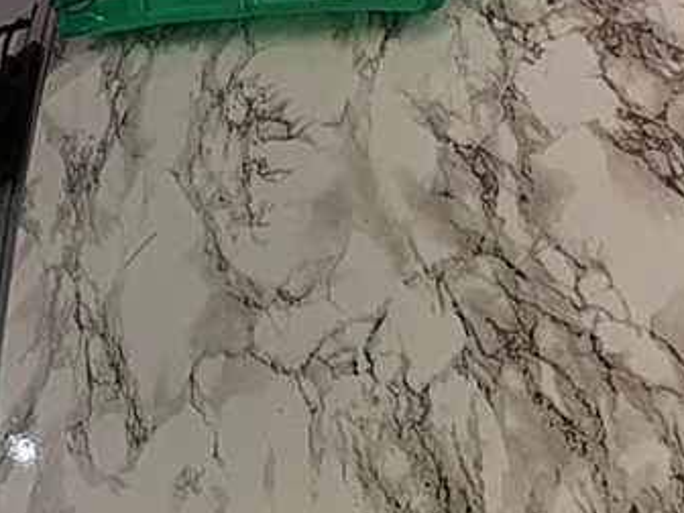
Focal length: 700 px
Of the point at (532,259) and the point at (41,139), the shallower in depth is the point at (532,259).
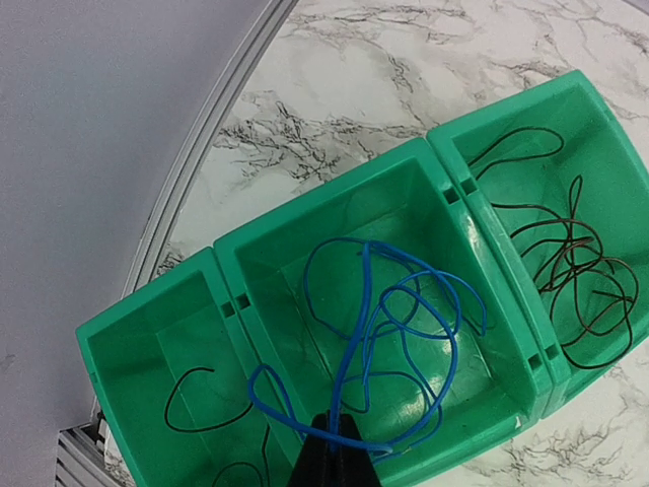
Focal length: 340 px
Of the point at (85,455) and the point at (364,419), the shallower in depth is the point at (364,419).
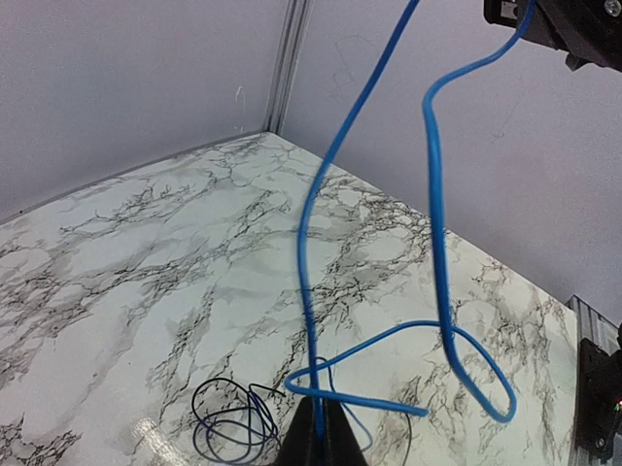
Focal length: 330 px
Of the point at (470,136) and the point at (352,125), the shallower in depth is the point at (470,136).
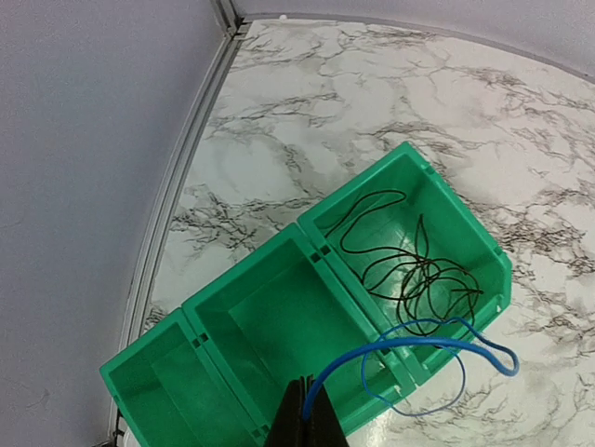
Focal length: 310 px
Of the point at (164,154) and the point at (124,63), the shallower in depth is the point at (124,63).
